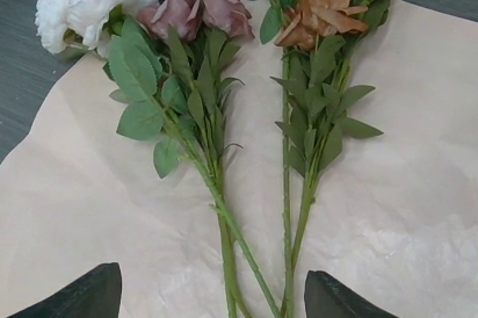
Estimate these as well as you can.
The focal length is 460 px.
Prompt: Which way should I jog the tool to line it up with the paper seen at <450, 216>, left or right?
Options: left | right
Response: right

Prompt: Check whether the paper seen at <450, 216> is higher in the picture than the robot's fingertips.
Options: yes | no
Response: yes

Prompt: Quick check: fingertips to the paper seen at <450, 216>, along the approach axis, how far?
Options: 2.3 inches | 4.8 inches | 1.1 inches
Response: 4.8 inches

